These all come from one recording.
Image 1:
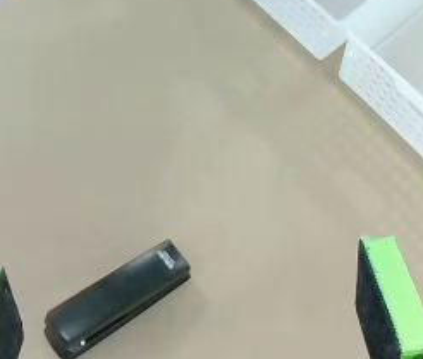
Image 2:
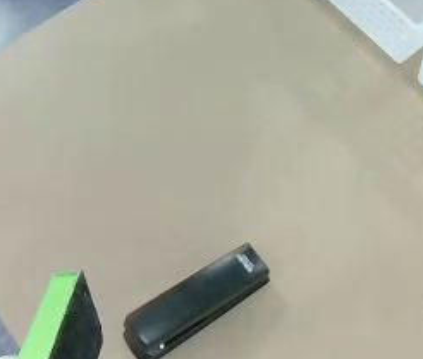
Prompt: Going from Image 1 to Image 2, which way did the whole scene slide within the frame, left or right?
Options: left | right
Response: right

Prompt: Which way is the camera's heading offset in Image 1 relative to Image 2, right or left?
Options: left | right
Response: right

